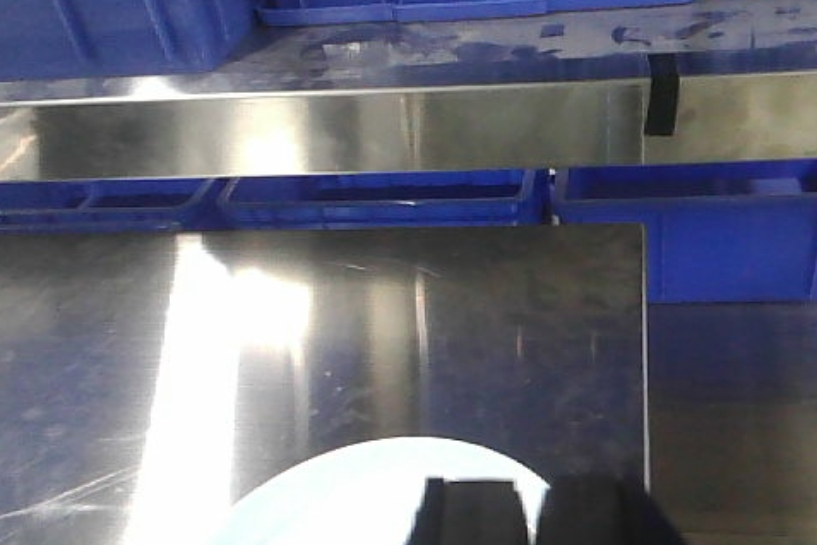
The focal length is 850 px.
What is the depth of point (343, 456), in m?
0.396
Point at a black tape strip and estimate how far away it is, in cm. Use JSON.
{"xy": [661, 62], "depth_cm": 52.2}
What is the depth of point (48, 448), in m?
0.445
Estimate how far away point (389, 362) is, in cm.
47.6
